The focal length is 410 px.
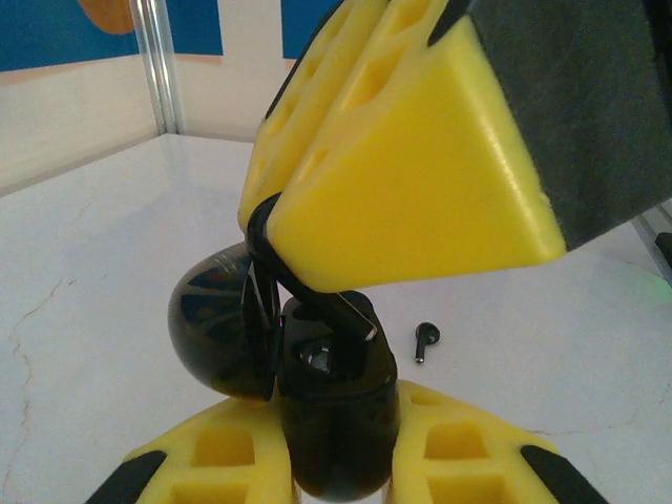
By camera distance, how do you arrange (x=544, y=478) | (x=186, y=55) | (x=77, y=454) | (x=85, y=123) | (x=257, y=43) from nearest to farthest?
(x=544, y=478) < (x=77, y=454) < (x=85, y=123) < (x=257, y=43) < (x=186, y=55)

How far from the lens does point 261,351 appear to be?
0.216ft

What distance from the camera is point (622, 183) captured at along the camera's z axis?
60mm

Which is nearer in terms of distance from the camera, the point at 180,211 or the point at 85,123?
the point at 180,211

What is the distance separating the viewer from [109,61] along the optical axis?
0.64 meters

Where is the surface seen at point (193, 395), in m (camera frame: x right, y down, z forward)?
(-0.086, 0.087, 0.246)

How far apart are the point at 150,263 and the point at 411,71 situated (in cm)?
36.8

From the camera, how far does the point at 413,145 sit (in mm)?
50

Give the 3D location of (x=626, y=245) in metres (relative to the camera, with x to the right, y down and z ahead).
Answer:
(0.289, -0.004, 0.408)

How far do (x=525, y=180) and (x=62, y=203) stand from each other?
54.9 cm

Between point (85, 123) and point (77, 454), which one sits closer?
point (77, 454)

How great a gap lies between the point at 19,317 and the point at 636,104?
379 mm

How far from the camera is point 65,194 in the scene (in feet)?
1.63

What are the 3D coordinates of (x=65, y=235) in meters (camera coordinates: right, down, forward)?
(-0.273, -0.014, 0.411)

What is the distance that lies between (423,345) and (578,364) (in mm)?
102

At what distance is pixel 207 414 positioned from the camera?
0.234ft

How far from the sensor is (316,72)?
85mm

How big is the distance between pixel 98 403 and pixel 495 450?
0.25 metres

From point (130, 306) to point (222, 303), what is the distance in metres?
0.29

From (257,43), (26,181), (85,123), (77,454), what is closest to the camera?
(77,454)

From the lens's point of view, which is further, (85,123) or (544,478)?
(85,123)

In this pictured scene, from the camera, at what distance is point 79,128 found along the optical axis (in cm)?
61.1

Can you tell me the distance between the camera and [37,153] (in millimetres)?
556
